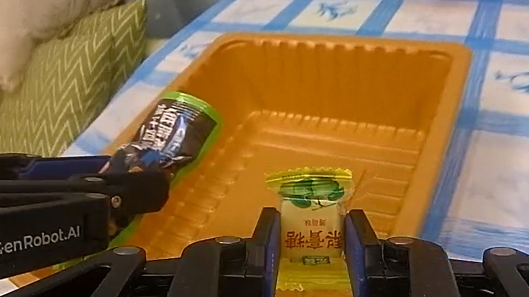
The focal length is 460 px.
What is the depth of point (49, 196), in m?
0.131
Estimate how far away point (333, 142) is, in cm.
35.9
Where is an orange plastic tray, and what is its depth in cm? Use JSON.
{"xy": [450, 103], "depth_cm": 26.9}
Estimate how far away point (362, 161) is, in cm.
33.5
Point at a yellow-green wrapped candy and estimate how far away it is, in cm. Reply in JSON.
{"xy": [312, 220], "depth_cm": 14.0}
